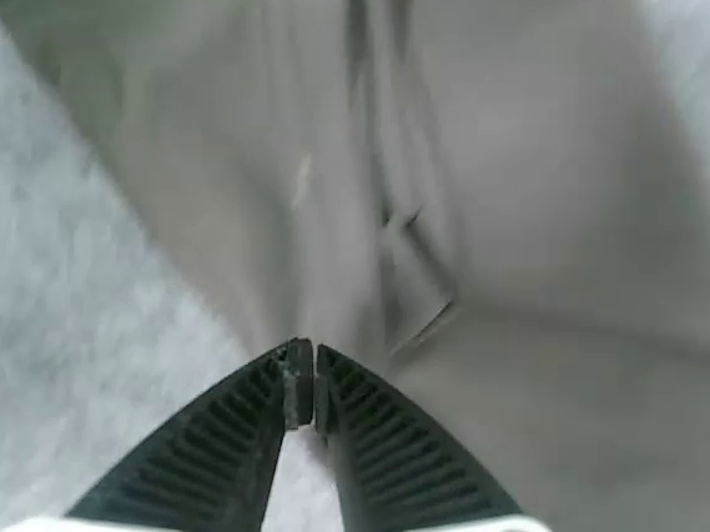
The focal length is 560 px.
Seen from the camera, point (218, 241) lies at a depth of 16.6 cm.
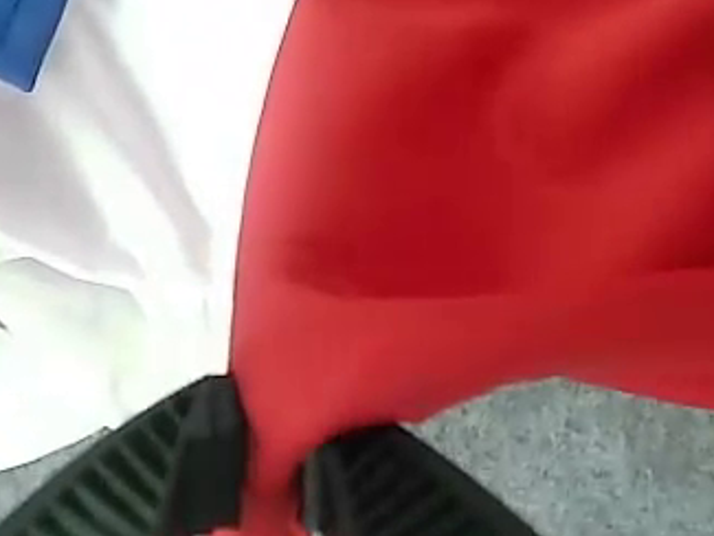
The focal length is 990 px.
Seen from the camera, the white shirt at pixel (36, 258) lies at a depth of 22.3 cm.
